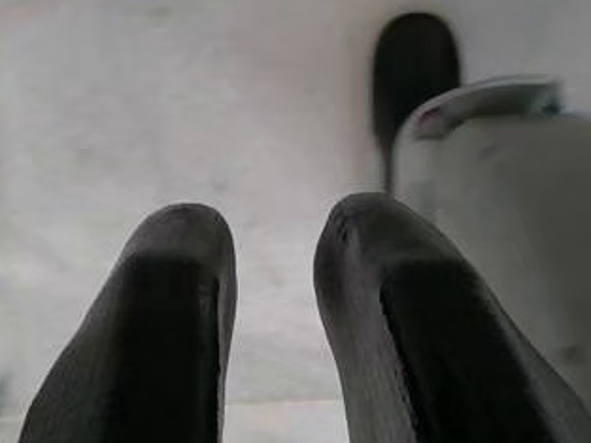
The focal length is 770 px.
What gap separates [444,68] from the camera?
601mm

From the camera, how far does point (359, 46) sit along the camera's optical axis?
630mm

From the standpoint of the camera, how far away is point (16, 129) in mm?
653

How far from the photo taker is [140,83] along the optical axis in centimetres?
64.1

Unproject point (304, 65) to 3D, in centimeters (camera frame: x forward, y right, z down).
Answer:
(63.4, 0.7, -13.0)

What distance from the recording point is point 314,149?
2.136 feet

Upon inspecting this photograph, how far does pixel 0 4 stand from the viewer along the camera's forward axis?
2.062 ft

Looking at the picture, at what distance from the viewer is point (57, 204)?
2.194 feet

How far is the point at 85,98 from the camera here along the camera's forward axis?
2.118ft

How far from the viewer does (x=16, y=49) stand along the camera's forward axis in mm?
637

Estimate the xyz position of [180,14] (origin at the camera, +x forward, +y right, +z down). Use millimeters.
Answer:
(626, -97, -174)
